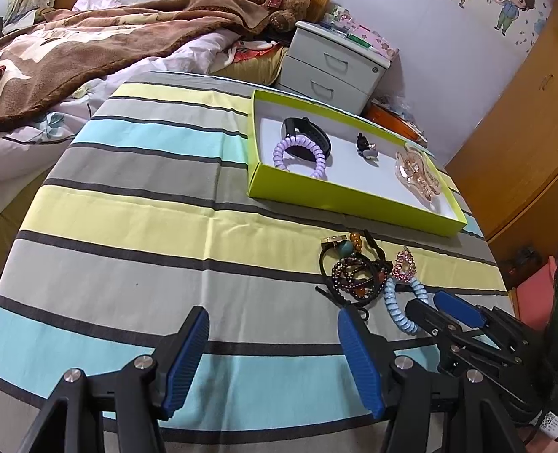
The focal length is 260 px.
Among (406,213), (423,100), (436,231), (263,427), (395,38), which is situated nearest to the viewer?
(263,427)

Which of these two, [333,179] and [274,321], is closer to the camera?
[274,321]

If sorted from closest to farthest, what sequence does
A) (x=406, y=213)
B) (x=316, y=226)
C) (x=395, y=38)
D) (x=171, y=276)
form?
(x=171, y=276)
(x=316, y=226)
(x=406, y=213)
(x=395, y=38)

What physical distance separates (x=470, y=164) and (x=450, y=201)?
104.3 cm

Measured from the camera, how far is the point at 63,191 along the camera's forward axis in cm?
14.9

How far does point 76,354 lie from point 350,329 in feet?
0.464

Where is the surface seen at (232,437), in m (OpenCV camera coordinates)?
(-0.024, 0.109, 0.101)

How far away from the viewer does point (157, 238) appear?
6.21 inches

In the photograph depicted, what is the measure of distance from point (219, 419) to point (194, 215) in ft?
0.442

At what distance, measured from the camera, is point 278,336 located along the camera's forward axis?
5.78 inches

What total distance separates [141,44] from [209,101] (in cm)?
54.8

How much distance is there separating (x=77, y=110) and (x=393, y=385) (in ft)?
1.705

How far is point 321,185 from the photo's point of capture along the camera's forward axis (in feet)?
0.659

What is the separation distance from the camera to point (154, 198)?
177 mm

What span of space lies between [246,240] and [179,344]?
105 mm

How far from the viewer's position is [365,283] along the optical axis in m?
0.190

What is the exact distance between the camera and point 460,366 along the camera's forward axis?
0.361 feet

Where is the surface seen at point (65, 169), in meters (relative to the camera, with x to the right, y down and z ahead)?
(-0.179, -0.053, 0.161)

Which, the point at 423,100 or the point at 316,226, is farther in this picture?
the point at 423,100

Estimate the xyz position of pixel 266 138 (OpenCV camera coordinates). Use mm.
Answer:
(-13, -95, 267)

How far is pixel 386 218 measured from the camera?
24.6cm

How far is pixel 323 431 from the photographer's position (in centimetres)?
11.6

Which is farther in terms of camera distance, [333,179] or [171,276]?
[333,179]
